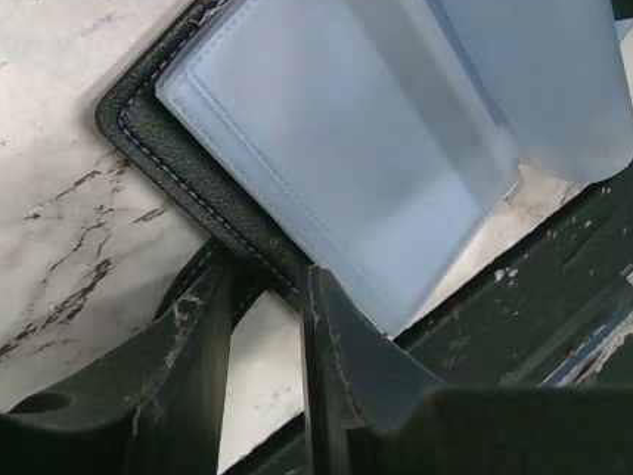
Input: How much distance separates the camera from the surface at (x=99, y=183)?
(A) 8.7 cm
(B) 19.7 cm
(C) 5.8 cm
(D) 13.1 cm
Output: (D) 13.1 cm
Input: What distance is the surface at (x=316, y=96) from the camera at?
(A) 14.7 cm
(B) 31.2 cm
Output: (A) 14.7 cm
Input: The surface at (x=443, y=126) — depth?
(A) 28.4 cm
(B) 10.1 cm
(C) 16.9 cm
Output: (C) 16.9 cm
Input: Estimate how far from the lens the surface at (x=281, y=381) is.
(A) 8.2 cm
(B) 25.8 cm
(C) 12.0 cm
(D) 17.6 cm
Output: (D) 17.6 cm
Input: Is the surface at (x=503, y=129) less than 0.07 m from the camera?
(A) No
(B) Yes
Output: (A) No
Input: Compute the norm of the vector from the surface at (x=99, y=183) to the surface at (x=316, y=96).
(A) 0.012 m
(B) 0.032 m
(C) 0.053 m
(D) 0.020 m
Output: (C) 0.053 m
